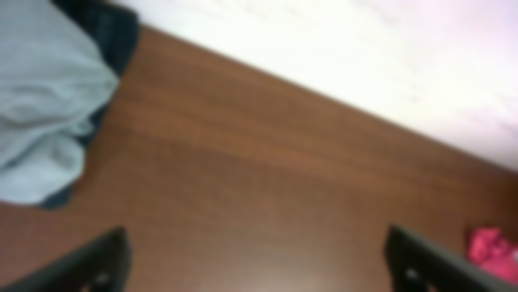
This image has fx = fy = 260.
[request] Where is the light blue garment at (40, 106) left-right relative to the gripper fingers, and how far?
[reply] left: 20.8 centimeters
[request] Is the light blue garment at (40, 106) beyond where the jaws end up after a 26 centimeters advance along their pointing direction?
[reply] no
